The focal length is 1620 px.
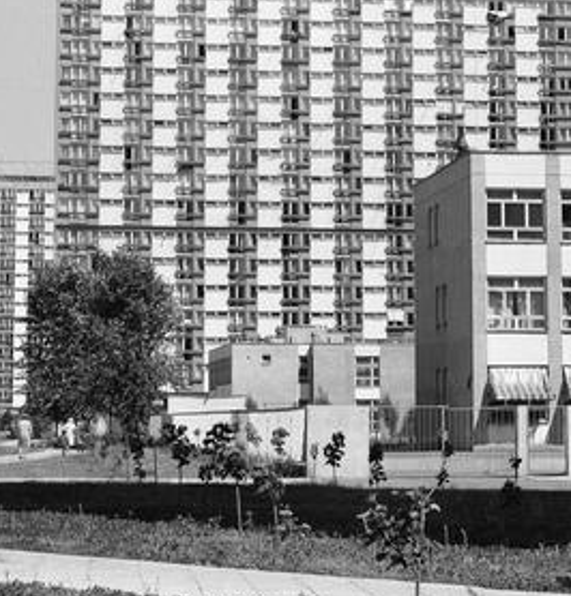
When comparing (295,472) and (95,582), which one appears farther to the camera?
(295,472)

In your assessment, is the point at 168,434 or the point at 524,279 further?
the point at 524,279

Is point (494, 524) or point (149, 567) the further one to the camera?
point (494, 524)

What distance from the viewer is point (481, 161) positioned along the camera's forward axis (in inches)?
2686

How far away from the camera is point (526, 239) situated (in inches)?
2698

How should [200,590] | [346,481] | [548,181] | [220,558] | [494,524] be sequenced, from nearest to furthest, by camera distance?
[200,590]
[220,558]
[494,524]
[346,481]
[548,181]

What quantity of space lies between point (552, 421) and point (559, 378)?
72.5ft

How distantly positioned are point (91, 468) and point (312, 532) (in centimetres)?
2692

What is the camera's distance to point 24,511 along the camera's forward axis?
2385cm

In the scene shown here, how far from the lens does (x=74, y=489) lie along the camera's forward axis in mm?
31407

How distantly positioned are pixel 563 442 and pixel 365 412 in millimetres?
11046

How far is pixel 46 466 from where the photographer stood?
48.3 metres

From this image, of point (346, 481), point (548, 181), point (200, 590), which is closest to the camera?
point (200, 590)

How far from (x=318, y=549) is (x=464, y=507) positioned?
345 inches

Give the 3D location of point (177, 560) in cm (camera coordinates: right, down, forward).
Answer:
(-111, 268, 1688)

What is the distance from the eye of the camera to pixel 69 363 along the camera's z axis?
74.7 metres

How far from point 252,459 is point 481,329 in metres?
48.9

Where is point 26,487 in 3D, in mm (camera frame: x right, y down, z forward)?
(-5033, 3678, 32018)

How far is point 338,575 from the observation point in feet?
51.4

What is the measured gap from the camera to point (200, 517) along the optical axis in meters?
22.6

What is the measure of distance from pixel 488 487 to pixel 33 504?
43.2ft

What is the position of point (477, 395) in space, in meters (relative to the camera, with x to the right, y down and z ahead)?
(8.05, 4.07, 68.33)

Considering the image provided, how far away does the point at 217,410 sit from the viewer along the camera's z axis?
5634 centimetres
